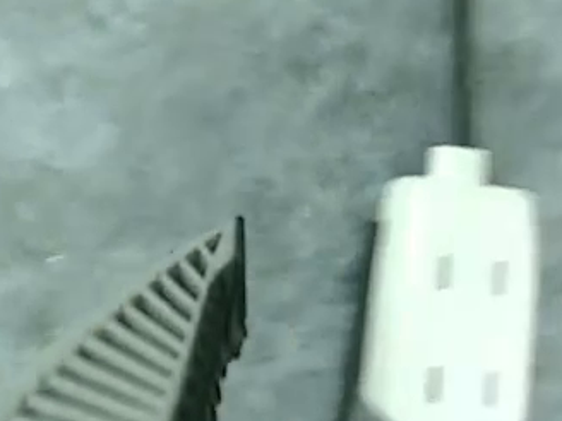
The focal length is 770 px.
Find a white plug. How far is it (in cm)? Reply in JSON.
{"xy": [449, 331], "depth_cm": 15.0}
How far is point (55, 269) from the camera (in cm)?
15.2
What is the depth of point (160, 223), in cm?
15.7
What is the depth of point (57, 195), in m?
0.15
